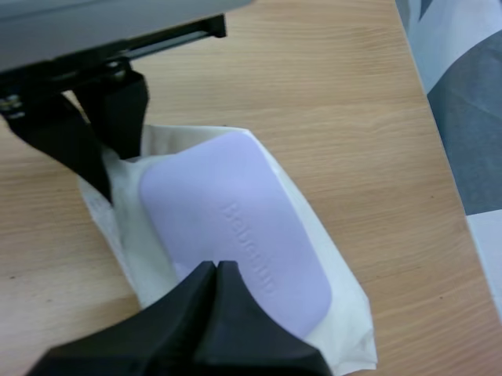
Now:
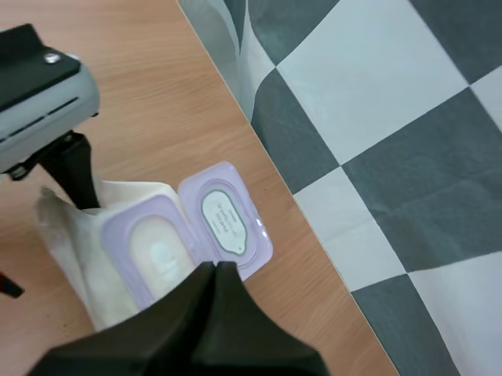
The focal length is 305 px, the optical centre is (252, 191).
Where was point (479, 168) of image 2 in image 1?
out of view
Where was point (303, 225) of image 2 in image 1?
[474, 261]
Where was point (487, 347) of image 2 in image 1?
out of view
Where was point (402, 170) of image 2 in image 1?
out of view
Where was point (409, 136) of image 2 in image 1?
out of view
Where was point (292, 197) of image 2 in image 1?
[466, 218]
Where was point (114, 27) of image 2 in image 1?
out of view
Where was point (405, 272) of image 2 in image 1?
out of view
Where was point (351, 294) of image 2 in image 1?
out of view
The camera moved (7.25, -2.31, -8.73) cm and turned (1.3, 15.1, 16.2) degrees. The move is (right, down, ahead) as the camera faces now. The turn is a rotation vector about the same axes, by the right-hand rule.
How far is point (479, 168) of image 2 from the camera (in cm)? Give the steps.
Match in image 1: out of view, so can't triangulate
Depth ≈ 29.4 cm
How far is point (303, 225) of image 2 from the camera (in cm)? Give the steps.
Match in image 1: (474, 261)
Lens distortion: small
With the camera's turn undone = (474, 261) rotated by (-1.3, -15.1, -16.2) degrees = (380, 212)
Shift in x = 380 - 303 = 77 px
Pixels from centre = 380 - 252 = 128 px
Depth = (focal length * move right - pixels from centre * move ahead) / shift = (305 * 7.25 - 128 * (-8.73)) / 77 = (2211.25 - (-1117.44)) / 77 = 3328.69 / 77 = 43.2 cm
